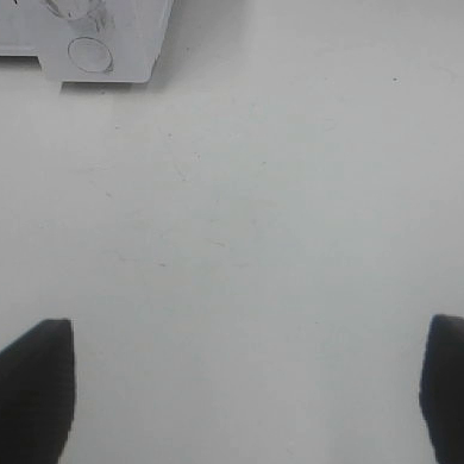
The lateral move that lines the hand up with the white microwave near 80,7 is 119 mm to the left.
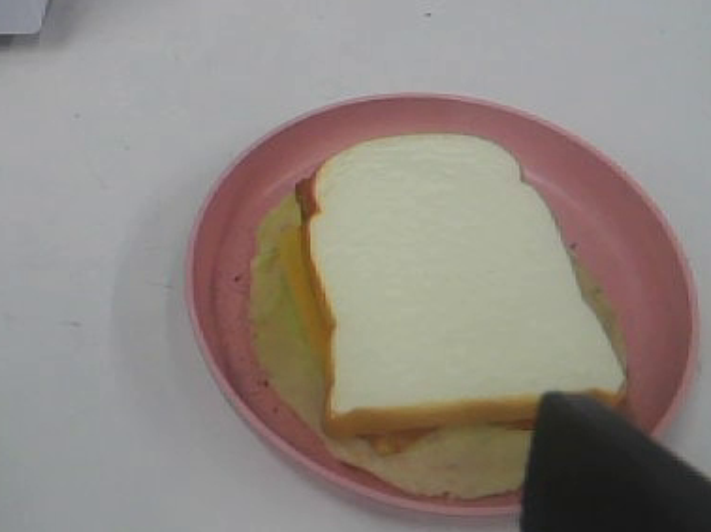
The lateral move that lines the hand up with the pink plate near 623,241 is 173 mm to the right.
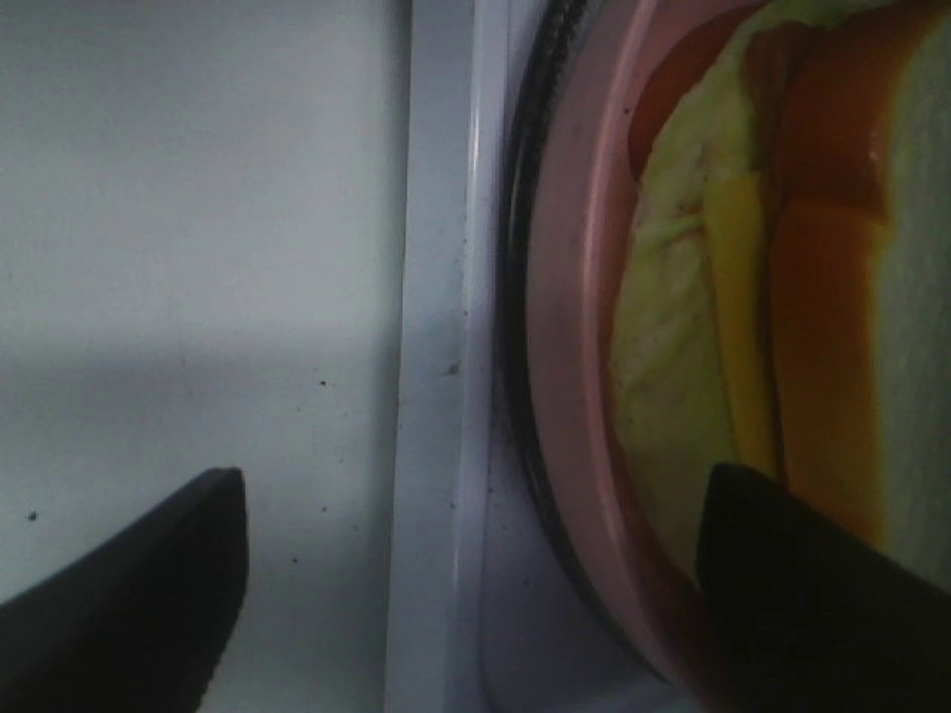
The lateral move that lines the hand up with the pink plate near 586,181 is 19 mm to the right.
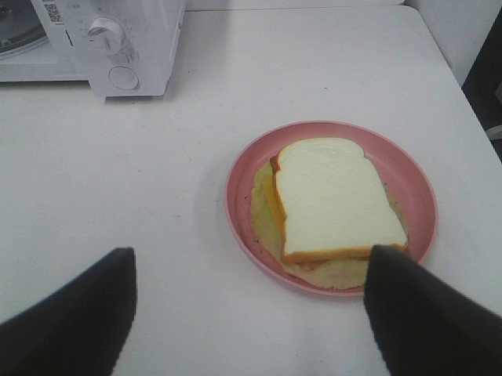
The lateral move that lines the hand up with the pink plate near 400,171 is 170 mm to the right.
